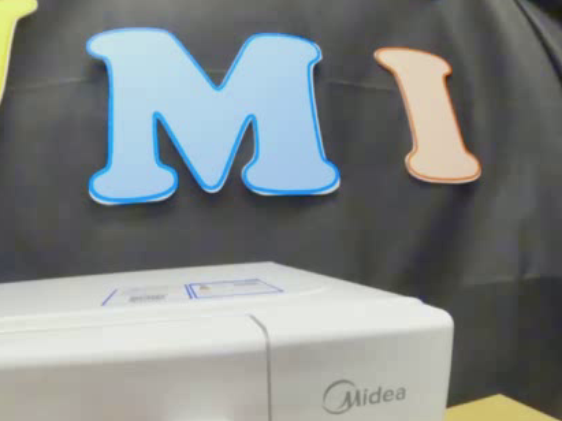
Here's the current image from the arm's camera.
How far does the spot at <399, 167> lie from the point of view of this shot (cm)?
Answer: About 69.9 cm.
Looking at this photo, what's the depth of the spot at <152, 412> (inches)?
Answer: About 4.6 in.
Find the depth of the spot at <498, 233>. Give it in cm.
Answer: About 72.3 cm.
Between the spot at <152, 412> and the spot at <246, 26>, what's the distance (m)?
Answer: About 0.679 m.
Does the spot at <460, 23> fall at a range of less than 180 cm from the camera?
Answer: Yes.
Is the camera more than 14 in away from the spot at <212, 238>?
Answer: Yes.
